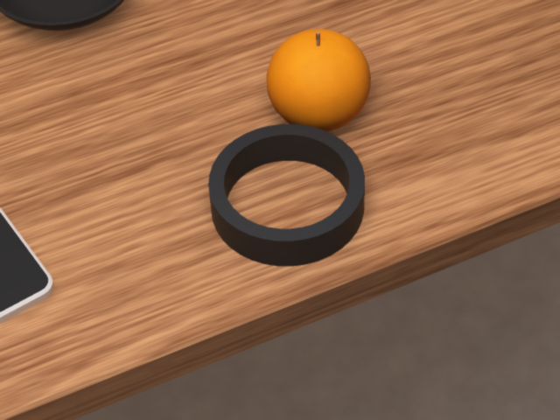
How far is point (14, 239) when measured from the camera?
798mm

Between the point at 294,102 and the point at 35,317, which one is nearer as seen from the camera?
the point at 35,317

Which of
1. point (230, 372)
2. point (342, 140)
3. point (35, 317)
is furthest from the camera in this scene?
point (230, 372)

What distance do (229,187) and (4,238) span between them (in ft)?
0.46

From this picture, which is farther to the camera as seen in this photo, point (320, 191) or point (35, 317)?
point (320, 191)

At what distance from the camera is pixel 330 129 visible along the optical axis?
33.13 inches

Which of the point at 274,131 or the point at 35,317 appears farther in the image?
the point at 274,131

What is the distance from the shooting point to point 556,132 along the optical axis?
854 mm

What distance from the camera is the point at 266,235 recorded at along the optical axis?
2.539ft

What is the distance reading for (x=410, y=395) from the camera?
1783 mm

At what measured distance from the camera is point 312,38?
828 millimetres

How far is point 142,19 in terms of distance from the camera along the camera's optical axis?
36.84 inches

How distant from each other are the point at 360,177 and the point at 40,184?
20.3 centimetres

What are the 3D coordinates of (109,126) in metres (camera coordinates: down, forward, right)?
(-0.055, 0.869, -0.111)

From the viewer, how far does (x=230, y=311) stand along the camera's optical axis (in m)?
0.77

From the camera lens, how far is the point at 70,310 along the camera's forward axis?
77.3cm

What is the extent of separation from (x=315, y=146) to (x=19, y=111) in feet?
0.67

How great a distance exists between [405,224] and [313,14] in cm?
20.1

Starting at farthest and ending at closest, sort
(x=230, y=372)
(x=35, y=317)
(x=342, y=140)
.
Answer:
(x=230, y=372), (x=342, y=140), (x=35, y=317)

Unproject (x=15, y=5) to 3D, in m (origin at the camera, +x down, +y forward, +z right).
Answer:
(-0.144, 0.938, -0.187)

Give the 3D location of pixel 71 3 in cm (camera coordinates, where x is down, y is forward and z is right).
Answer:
(-14.7, 94.3, -14.8)

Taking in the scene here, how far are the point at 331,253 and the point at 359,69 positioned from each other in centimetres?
11.9

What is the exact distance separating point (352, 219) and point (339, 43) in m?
0.12
